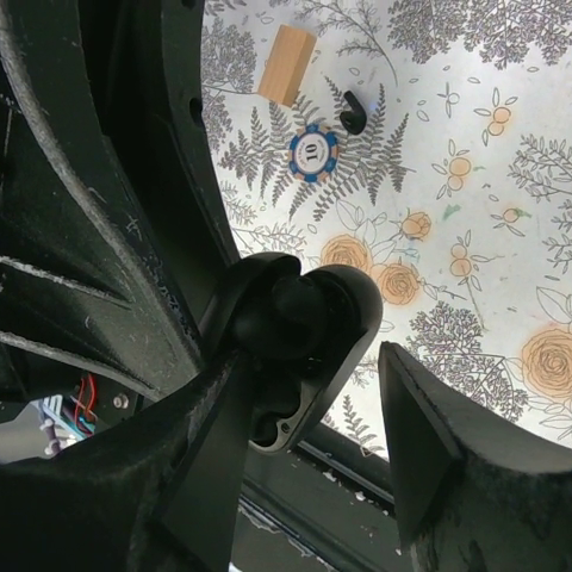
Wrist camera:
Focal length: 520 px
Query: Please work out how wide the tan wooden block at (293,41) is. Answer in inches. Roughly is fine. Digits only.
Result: 1
